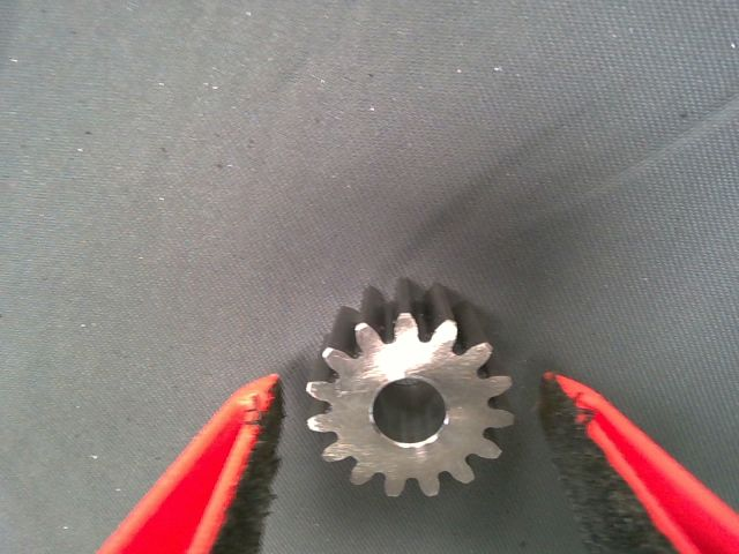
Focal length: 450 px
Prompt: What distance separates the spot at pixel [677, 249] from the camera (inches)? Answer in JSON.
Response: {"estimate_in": 4.0}

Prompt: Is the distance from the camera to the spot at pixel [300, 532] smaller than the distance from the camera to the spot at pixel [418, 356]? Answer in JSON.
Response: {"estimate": false}

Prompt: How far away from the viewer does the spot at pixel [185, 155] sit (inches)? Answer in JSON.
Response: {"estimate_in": 4.0}

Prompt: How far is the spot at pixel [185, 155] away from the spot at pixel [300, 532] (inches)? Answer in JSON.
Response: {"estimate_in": 4.2}

